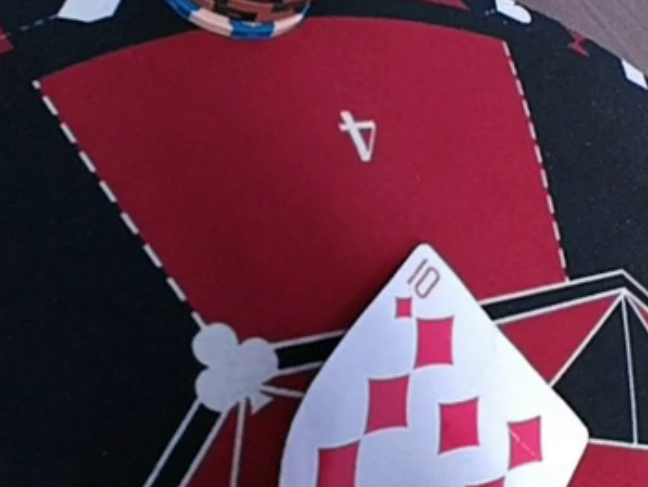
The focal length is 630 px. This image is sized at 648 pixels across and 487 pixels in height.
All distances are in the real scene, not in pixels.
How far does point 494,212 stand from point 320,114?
48mm

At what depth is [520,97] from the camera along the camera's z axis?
0.571ft

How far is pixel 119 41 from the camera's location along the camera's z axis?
12.8cm

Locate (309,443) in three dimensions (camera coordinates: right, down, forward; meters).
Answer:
(-0.002, 0.035, 0.107)

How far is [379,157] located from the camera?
142 millimetres

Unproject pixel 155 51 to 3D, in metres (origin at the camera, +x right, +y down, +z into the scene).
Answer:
(-0.036, -0.042, 0.131)

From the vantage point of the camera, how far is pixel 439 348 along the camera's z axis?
0.410 feet

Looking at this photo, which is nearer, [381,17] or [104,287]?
[104,287]

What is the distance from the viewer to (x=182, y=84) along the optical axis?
13.0cm

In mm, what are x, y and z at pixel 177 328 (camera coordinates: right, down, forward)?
(-26, 15, 108)

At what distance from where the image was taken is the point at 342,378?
0.12 m

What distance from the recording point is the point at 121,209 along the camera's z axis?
11.3 cm

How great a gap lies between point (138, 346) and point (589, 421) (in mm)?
103

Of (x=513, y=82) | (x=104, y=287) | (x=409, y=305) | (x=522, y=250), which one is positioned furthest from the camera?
(x=513, y=82)

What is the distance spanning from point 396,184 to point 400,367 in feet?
0.14

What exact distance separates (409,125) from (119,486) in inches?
4.08

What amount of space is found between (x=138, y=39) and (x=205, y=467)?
0.09 metres

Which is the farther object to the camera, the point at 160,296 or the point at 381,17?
the point at 381,17

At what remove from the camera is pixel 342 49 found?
0.501 ft

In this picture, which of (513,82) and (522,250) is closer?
(522,250)

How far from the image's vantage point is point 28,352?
0.314 feet

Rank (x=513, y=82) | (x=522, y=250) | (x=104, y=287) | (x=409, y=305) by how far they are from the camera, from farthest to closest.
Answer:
(x=513, y=82) > (x=522, y=250) > (x=409, y=305) > (x=104, y=287)
